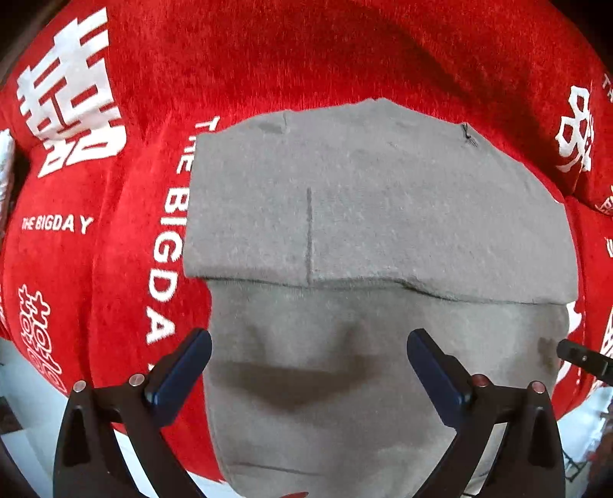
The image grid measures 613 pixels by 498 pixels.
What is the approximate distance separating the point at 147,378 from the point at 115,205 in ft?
0.85

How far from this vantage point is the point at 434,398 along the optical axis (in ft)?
0.24

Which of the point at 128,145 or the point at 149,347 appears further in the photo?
the point at 128,145

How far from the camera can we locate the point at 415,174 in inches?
7.91

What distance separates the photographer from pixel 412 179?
199mm

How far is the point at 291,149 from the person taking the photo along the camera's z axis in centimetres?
20.4

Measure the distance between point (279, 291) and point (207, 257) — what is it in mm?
61

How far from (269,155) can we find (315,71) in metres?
0.14

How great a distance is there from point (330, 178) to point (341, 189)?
1.4 centimetres

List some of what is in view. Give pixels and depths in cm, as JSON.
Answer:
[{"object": "red cloth", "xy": [114, 268], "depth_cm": 19.3}]

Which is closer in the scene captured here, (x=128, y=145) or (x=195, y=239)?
(x=195, y=239)

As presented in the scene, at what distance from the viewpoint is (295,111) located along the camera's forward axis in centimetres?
23.6

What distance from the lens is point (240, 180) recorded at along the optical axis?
0.19 metres

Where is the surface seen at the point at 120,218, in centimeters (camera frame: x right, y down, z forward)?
(-21.6, -5.0, 20.8)

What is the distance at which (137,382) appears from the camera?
0.199ft

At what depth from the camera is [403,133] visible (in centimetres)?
21.5

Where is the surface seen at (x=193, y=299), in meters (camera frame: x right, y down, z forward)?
(-0.097, 0.032, 0.184)
